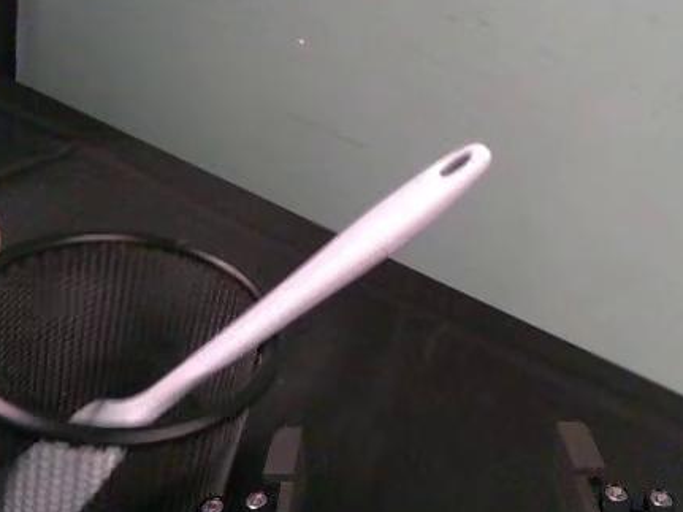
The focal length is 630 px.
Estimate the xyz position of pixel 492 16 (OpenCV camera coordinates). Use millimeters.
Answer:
(159, -252, 633)

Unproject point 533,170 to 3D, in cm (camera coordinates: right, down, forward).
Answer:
(21.6, -9.6, 68.6)

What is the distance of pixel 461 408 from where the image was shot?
0.345m

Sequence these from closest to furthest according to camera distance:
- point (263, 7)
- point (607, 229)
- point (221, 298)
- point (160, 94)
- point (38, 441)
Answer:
point (38, 441) < point (221, 298) < point (607, 229) < point (263, 7) < point (160, 94)

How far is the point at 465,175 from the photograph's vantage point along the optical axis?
0.180m

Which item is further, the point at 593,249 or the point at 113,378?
the point at 593,249

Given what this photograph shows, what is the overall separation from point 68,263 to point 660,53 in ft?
1.938

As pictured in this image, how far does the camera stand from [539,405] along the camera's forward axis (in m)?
0.362

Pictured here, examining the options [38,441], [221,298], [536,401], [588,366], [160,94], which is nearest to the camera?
[38,441]

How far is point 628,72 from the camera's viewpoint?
0.606 meters

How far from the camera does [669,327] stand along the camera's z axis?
70.5 centimetres

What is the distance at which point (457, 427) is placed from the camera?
335 millimetres

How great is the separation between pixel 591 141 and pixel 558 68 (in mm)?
87

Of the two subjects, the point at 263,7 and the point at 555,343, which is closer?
the point at 555,343

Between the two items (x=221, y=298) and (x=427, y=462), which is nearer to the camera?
(x=221, y=298)

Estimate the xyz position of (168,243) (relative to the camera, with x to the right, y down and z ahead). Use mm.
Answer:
(-60, -5, 222)

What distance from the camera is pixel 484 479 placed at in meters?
0.312

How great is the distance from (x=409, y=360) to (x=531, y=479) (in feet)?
0.299

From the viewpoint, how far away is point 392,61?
2.278ft

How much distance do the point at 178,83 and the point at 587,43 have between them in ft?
1.664

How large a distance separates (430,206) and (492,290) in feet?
2.024

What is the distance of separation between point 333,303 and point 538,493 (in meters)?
0.156

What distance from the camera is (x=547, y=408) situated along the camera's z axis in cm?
36.1
